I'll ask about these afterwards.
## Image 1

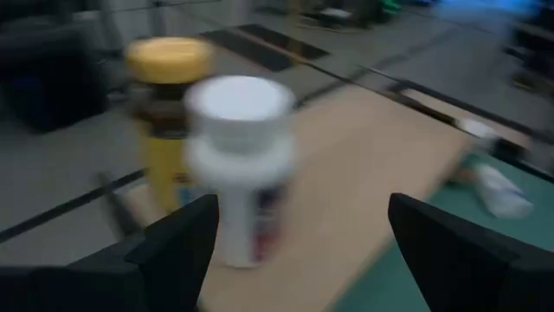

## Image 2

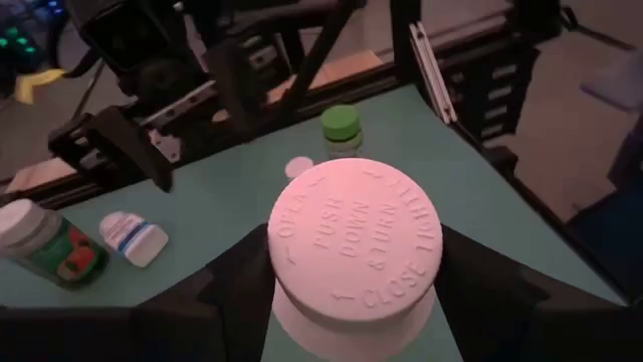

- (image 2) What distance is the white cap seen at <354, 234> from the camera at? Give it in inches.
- About 3.3 inches.
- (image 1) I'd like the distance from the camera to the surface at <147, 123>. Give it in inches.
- About 7.3 inches.
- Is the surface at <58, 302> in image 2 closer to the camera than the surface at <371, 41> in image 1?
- Yes.
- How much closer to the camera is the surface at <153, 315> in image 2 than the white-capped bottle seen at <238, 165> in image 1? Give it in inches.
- 4.3 inches.
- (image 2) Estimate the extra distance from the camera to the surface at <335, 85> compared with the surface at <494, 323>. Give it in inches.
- About 19.4 inches.
